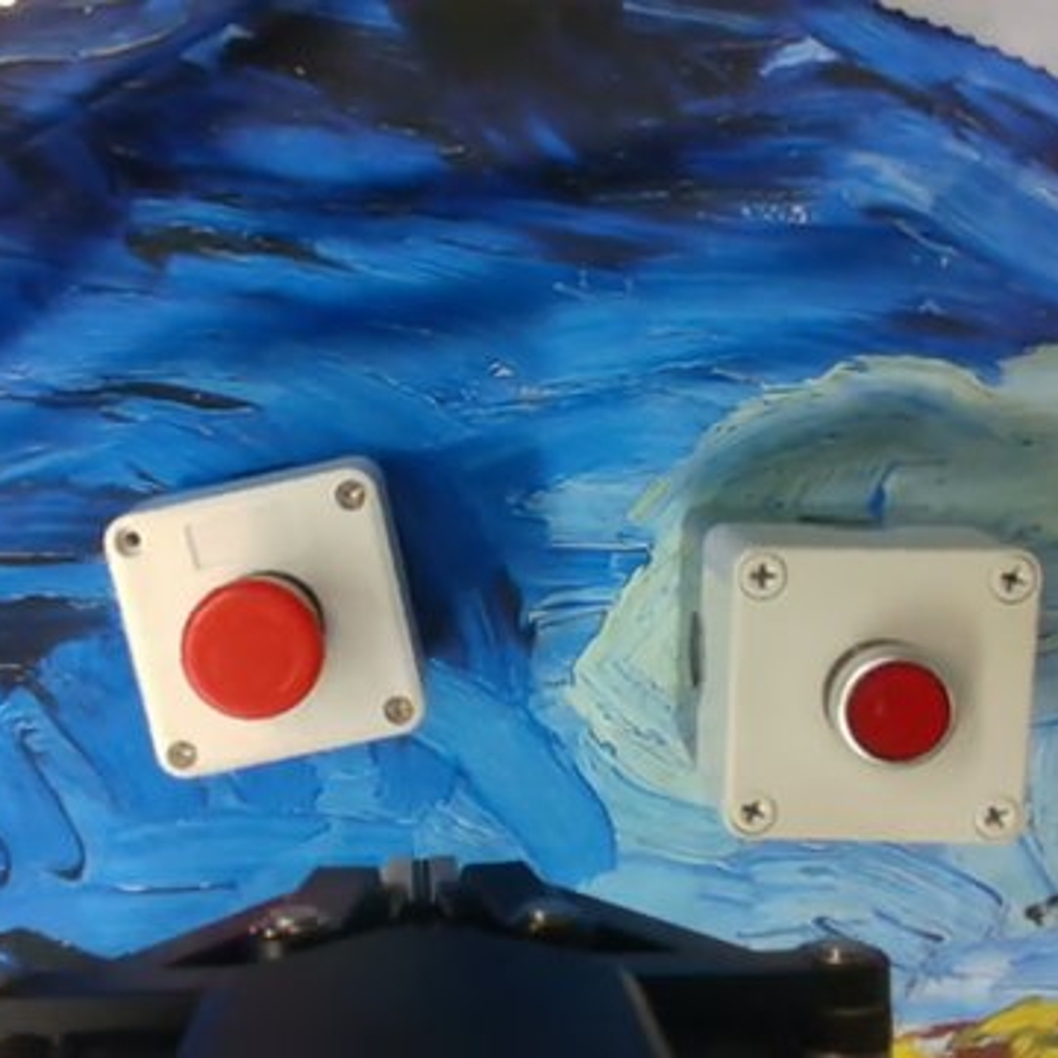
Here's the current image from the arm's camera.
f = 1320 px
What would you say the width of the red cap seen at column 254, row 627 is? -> about 3.3 centimeters
